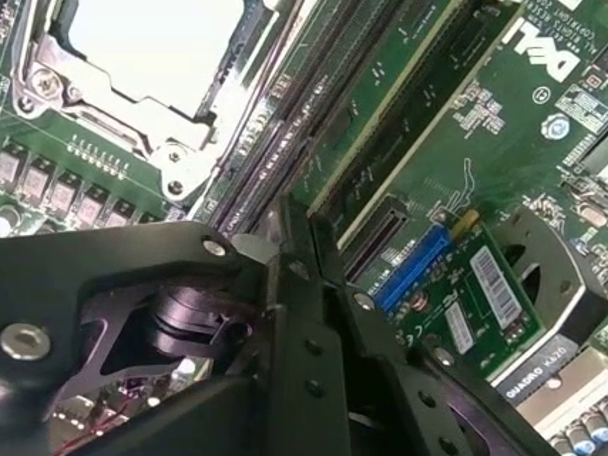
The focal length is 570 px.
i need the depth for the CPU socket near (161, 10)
Approximately 0.163 m.
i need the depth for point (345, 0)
Approximately 0.166 m.
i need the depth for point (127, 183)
Approximately 0.195 m.
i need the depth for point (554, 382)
Approximately 0.217 m.
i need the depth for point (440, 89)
Approximately 0.159 m.
